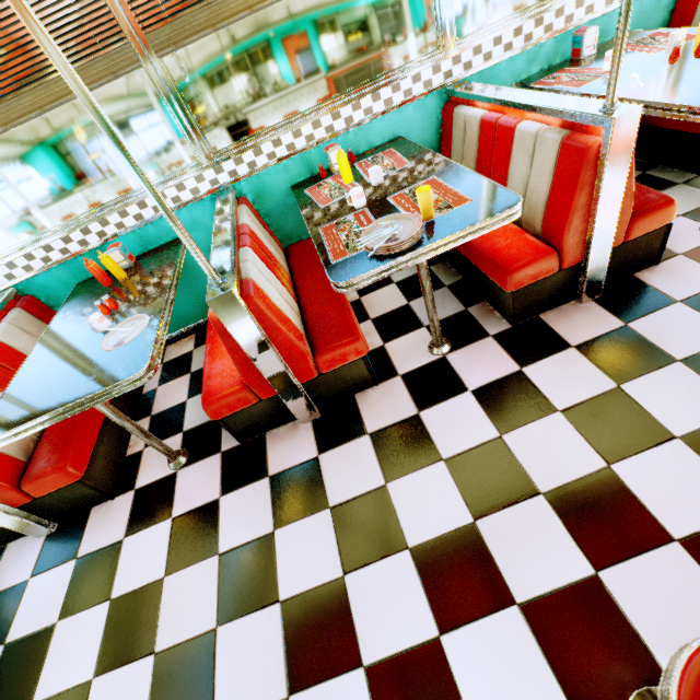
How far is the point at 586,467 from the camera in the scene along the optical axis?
164 centimetres

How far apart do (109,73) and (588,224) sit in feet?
10.0

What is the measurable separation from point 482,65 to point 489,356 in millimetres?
2300

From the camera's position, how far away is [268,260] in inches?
93.0

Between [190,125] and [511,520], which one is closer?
[511,520]

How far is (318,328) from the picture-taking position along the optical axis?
7.32ft

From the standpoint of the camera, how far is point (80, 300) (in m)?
2.69

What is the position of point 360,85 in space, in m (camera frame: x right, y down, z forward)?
(0.08, -1.99, 2.64)

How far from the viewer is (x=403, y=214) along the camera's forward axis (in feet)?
5.92

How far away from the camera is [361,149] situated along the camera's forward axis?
9.50 ft

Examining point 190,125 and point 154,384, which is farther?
point 154,384

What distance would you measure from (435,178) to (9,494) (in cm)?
325

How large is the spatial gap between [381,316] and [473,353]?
833mm

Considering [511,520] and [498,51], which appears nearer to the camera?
[511,520]

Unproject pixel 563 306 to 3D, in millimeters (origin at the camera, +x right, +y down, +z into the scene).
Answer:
(1414, -286, 2314)

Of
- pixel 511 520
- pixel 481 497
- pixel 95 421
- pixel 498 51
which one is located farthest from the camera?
pixel 498 51

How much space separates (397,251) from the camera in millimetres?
1668

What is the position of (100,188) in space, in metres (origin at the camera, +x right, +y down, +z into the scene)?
(-1.89, -1.22, 2.65)

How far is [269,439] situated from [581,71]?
136 inches

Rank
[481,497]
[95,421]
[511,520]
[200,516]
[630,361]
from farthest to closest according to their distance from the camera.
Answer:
[95,421], [200,516], [630,361], [481,497], [511,520]

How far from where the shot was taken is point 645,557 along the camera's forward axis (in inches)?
53.7

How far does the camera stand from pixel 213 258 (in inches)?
75.8

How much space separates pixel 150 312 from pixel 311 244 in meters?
1.47
